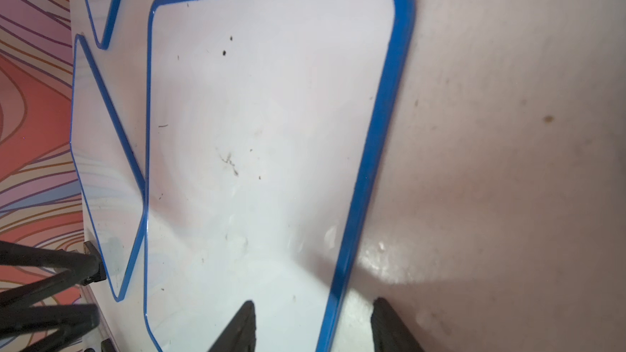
Q: Is the blue-framed whiteboard located at (108, 173) less than 18 centimetres from the gripper's fingertips? Write 1 for yes and 0 for no.
A: 0
